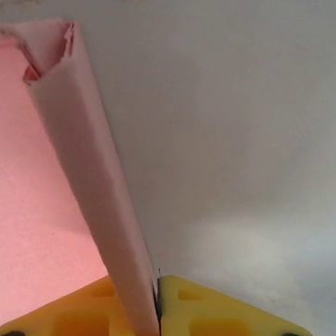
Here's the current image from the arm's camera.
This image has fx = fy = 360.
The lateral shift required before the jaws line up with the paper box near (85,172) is 0.4 inches left.
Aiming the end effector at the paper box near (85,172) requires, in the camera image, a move up.
